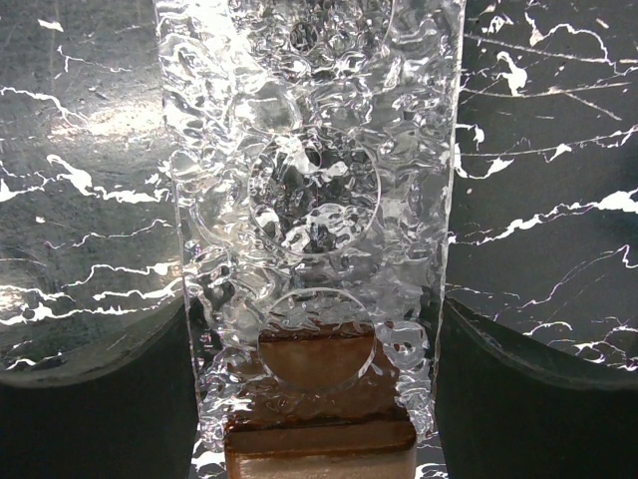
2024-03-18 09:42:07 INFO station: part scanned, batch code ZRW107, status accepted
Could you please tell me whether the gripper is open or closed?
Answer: The gripper is open, with its two fingers apart.
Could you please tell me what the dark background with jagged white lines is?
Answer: A marble-patterned surface
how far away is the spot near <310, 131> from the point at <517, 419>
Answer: 7.8 cm
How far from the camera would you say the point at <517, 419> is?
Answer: 7.1 cm
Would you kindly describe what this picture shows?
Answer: A clear, rippled piece with round outlines lies between two dark gripper fingers, with a brown object at the bottom and a black, white-veined surface behind.
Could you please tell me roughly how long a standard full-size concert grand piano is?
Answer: A concert grand piano is about 2.7 metres long.
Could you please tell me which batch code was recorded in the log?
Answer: The batch code recorded was ZRW107.
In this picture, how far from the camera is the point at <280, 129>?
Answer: 9.9 cm
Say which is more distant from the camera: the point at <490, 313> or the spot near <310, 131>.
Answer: the point at <490, 313>
